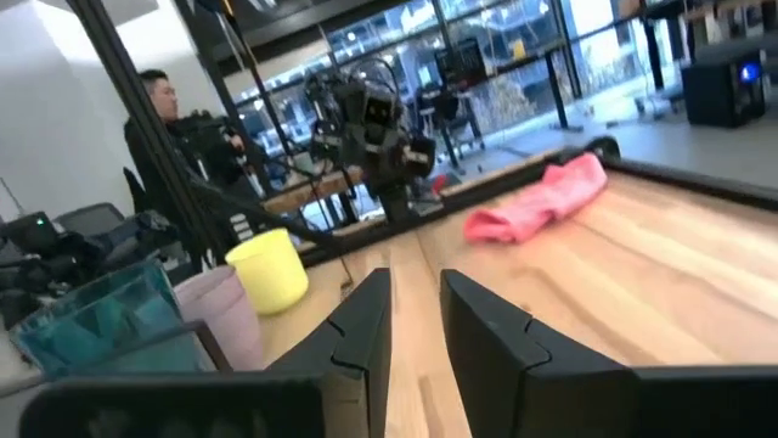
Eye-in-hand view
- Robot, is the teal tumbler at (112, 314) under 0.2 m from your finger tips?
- Nope
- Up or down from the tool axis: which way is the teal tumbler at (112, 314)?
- Down
